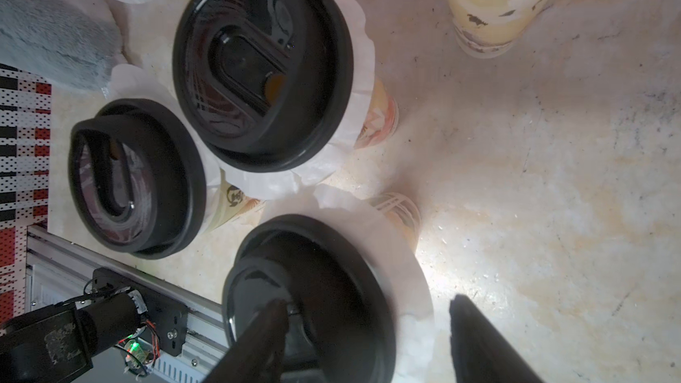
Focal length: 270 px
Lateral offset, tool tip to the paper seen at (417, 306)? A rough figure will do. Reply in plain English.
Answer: The TCP must translate sideways to align with the paper seen at (417, 306), by 21 mm right.
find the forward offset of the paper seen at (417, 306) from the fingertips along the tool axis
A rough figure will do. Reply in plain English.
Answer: Only counting the approach direction, the paper seen at (417, 306) is forward of the fingertip plane by 17 mm.
